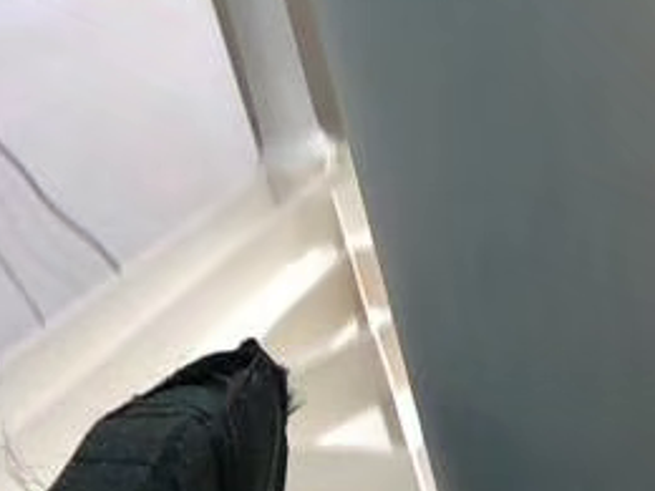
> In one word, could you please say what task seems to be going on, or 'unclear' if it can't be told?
Unclear
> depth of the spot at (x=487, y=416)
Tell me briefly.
That's 9.2 cm.
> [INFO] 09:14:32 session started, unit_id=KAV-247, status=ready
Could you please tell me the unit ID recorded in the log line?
KAV-247
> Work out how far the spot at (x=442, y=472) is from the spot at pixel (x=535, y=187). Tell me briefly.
Estimated: 3.4 cm.
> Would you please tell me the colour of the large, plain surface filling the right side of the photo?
Dark grey
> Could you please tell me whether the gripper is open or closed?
I can't tell from this photo whether it is open or closed.
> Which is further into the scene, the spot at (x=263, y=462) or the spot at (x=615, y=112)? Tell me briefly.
It would be the spot at (x=263, y=462).
